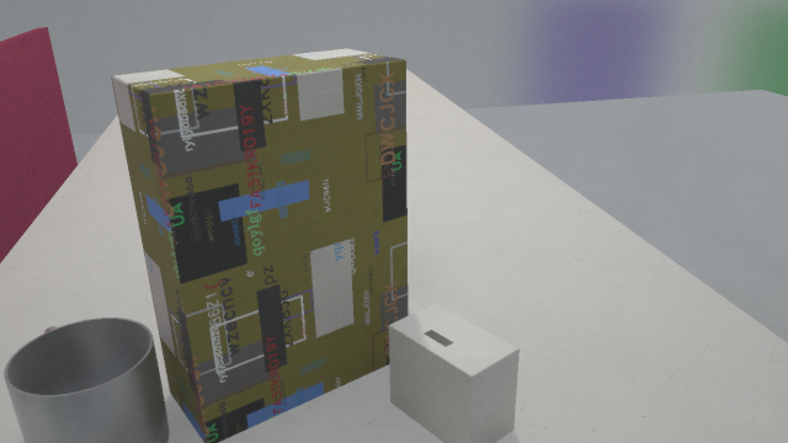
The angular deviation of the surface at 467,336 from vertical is 90 deg.
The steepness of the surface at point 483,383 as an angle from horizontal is 90 deg.
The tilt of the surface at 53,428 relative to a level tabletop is 90 deg.
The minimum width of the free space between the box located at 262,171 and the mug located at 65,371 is 11 mm.
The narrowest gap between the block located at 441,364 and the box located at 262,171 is 32 mm.
